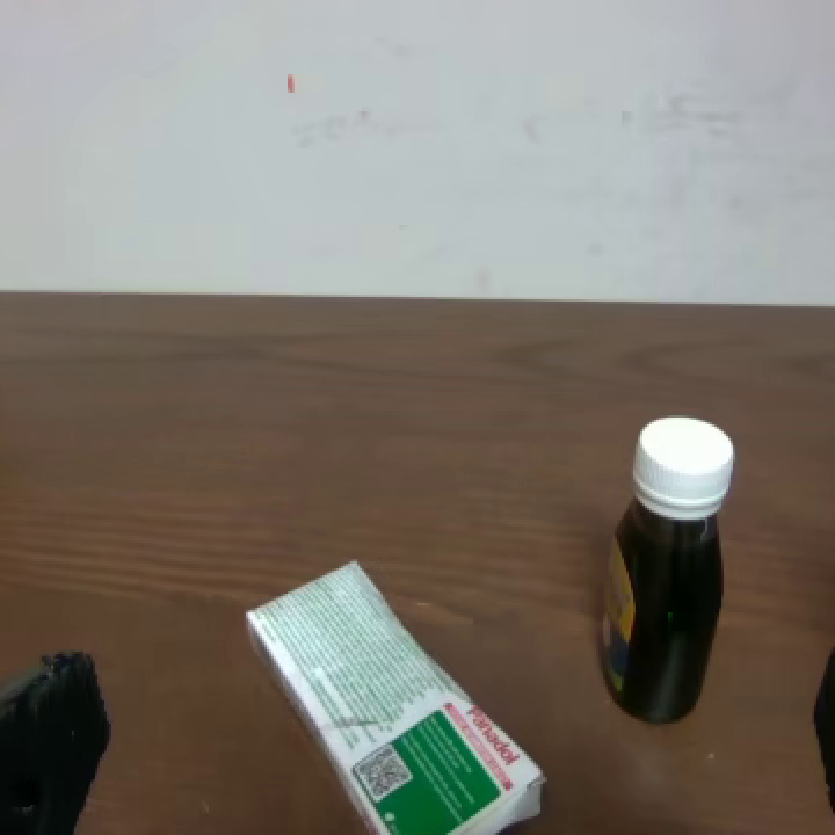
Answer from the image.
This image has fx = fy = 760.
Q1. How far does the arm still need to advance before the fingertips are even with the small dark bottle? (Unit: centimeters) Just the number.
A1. 12.5

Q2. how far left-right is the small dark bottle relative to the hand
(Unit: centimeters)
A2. right 7.2

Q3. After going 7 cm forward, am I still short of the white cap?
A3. Yes.

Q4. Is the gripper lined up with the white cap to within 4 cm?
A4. No.

